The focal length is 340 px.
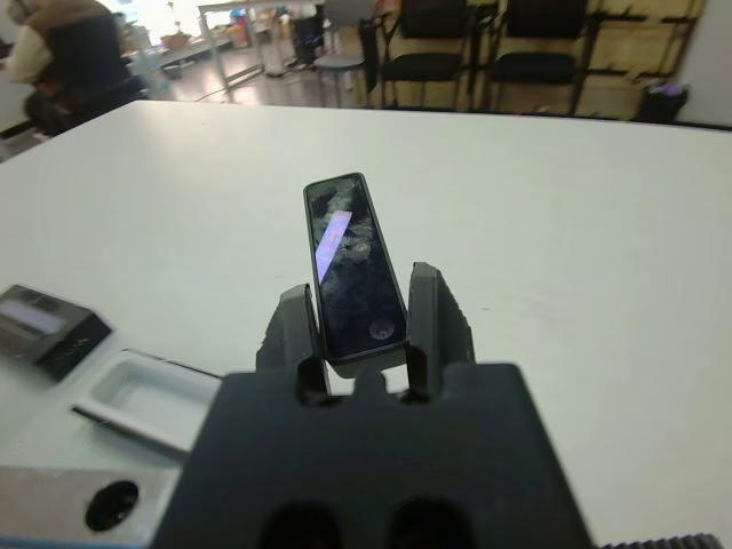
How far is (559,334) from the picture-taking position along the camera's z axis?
241 mm

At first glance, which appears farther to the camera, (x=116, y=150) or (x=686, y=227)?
(x=116, y=150)

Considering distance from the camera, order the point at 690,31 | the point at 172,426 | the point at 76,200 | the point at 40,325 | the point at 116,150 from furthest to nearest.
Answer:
the point at 690,31, the point at 116,150, the point at 76,200, the point at 40,325, the point at 172,426

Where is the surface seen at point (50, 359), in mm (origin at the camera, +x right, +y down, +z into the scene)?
(-231, 47, 234)

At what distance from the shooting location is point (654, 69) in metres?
2.09

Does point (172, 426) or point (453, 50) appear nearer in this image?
point (172, 426)

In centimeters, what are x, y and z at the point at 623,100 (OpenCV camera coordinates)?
(165.3, -130.1, 225.0)

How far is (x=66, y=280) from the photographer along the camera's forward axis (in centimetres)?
32.4

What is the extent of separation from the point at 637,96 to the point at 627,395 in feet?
9.47

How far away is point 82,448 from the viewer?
0.672 feet

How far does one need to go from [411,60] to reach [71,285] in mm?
2499

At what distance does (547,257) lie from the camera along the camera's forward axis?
0.990 ft

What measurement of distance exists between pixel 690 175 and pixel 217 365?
52.9 cm

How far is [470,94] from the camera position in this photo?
7.842 ft

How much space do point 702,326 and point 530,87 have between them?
2.68 metres

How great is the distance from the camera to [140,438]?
0.626 feet

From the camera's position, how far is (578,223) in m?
0.33

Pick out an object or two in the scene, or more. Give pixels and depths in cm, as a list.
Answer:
- box (146, 398): 22.2 cm
- lid (46, 327): 24.8 cm
